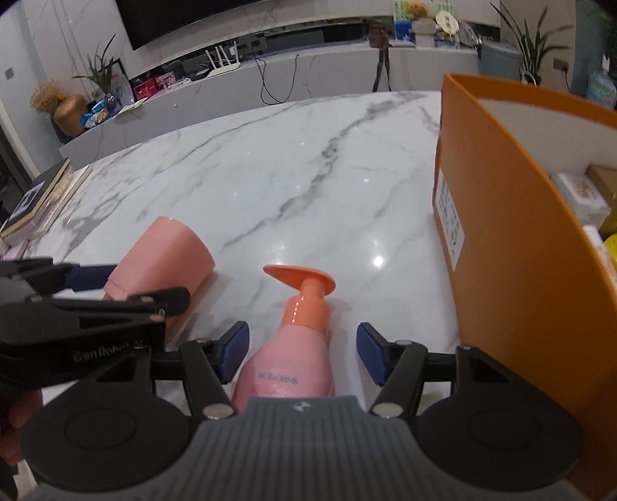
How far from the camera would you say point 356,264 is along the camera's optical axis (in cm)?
20.4

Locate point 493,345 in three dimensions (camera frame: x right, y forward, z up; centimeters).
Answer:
(8.1, 10.0, -3.7)

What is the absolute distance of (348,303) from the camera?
0.185m

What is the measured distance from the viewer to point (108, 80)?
1.429m

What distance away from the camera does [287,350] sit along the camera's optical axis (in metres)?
0.118

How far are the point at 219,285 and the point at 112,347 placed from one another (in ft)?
0.416

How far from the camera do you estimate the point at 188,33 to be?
52.16 inches

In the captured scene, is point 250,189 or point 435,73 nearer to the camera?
point 250,189

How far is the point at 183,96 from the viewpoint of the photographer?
146.6cm

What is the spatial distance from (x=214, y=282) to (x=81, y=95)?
255.7 centimetres

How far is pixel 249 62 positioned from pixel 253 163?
4.970ft

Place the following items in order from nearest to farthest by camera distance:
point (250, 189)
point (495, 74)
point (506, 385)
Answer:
1. point (506, 385)
2. point (250, 189)
3. point (495, 74)

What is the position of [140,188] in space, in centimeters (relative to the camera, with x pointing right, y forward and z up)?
(-23.8, 36.2, 10.2)

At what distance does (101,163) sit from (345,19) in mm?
1608

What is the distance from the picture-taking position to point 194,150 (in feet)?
1.314

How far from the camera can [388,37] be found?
1.191m

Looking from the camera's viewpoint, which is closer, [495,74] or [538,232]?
[538,232]
